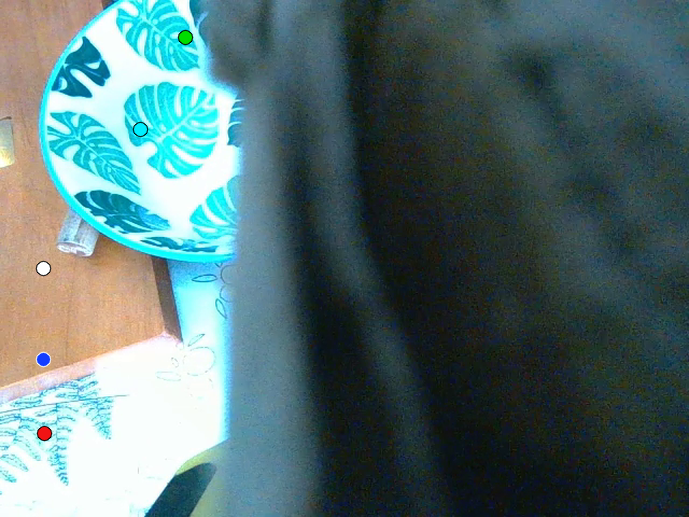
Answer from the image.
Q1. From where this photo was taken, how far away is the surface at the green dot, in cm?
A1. approx. 17.3 centimeters

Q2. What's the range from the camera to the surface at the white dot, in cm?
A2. approx. 16.0 centimeters

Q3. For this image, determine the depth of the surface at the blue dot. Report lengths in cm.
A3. approx. 14.8 centimeters

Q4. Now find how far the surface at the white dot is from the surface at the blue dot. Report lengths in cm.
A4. approx. 3.5 centimeters

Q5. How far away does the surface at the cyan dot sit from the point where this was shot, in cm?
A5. approx. 17.3 centimeters

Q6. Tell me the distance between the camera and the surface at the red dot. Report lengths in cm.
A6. approx. 15.6 centimeters

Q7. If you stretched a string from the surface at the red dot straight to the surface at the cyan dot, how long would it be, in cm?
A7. approx. 12.4 centimeters

